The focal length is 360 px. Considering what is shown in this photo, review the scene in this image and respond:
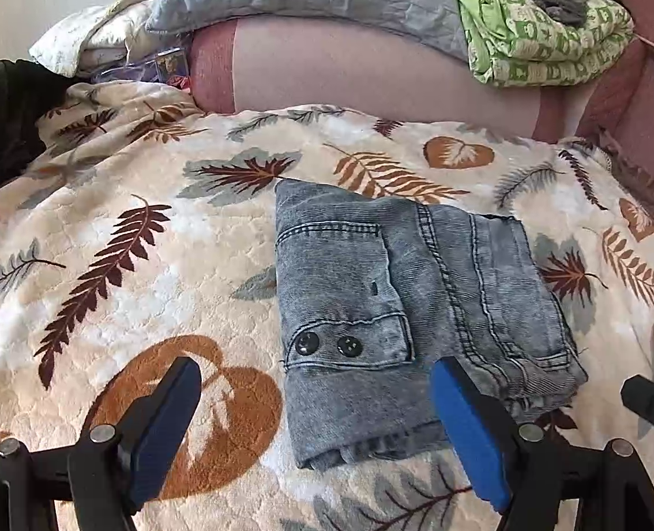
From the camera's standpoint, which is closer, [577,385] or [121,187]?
[577,385]

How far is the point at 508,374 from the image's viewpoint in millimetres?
176

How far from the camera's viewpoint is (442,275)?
23.7 centimetres

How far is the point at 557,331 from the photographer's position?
218mm

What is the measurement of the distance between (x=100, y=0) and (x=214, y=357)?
2.997 ft

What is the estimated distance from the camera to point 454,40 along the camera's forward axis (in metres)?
0.512

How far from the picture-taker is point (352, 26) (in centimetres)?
53.4

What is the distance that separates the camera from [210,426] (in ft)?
0.631

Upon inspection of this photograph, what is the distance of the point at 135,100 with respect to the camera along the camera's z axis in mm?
509

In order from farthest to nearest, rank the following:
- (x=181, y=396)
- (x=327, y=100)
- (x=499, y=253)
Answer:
1. (x=327, y=100)
2. (x=499, y=253)
3. (x=181, y=396)

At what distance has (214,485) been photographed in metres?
0.165

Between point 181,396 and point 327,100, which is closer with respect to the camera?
point 181,396

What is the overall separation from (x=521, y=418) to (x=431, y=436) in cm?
7.8

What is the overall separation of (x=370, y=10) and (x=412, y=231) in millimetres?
477

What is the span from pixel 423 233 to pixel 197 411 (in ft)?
0.686

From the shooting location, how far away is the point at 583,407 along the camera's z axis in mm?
212

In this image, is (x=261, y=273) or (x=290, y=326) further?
(x=261, y=273)

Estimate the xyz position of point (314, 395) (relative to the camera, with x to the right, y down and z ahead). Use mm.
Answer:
(-6, 65, 169)

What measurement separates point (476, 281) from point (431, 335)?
0.072 m

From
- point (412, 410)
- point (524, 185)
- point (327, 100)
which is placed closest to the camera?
point (412, 410)

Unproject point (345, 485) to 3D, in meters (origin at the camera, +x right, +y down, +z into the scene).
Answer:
(0.012, 0.126, 0.175)

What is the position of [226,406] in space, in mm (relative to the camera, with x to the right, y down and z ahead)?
(-63, 89, 205)

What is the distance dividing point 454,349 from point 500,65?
0.543 metres
